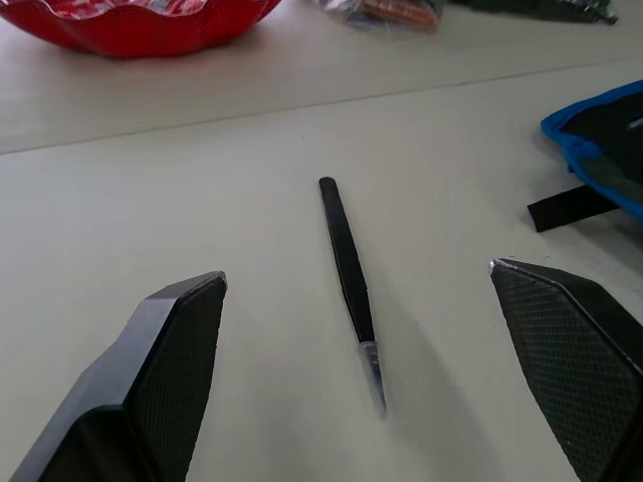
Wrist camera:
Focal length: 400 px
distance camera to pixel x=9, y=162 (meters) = 0.21
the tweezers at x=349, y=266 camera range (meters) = 0.17
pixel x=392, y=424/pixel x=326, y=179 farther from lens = pixel x=326, y=179
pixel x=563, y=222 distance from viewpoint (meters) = 0.18
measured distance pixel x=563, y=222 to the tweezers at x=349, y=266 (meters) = 0.11
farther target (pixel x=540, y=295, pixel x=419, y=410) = pixel x=419, y=410
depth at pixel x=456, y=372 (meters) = 0.14
